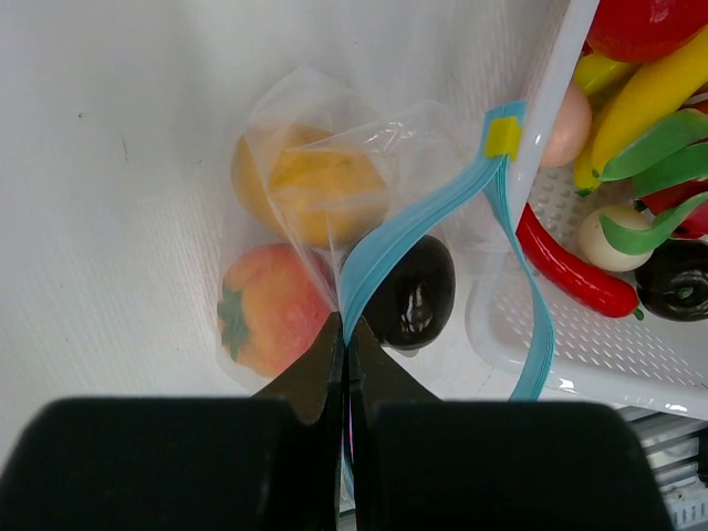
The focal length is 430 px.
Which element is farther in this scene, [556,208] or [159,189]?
[556,208]

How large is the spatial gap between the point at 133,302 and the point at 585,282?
1.091 feet

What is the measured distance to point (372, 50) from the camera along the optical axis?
28.9cm

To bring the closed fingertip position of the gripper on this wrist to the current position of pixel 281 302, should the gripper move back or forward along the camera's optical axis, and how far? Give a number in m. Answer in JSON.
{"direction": "forward", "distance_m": 0.082}

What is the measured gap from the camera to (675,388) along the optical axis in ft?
0.919

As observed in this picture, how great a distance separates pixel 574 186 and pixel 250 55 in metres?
0.248

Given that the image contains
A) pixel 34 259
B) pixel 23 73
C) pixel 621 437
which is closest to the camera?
pixel 621 437

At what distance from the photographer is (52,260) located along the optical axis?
11.34 inches

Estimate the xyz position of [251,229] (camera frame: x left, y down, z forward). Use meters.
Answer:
(0.074, -0.028, 0.306)

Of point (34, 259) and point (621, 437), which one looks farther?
point (34, 259)

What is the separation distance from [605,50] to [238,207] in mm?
250

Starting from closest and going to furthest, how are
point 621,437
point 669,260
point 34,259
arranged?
point 621,437, point 34,259, point 669,260

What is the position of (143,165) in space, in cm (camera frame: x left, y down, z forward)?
(14.0, -6.9, 28.3)

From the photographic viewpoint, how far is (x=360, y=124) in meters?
0.298

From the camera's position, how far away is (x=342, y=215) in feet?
0.772

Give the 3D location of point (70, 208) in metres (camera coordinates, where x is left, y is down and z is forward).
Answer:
(0.188, -0.040, 0.282)

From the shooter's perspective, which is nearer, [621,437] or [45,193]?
[621,437]

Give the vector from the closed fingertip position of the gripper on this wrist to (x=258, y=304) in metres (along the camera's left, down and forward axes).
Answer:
(0.051, 0.000, 0.084)

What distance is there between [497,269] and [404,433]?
0.690 feet

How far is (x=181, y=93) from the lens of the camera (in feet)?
0.904

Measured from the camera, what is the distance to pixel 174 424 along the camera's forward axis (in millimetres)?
32

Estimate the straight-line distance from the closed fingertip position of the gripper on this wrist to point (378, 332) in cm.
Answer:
6.5

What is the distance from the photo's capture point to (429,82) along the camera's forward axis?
0.301 m

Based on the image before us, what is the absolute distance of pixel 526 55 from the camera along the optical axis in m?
0.307

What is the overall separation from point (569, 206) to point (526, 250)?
50 millimetres

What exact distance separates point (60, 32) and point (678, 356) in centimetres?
47.6

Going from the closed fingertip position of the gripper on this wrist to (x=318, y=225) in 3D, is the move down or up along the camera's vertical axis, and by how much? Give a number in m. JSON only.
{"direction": "up", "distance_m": 0.044}
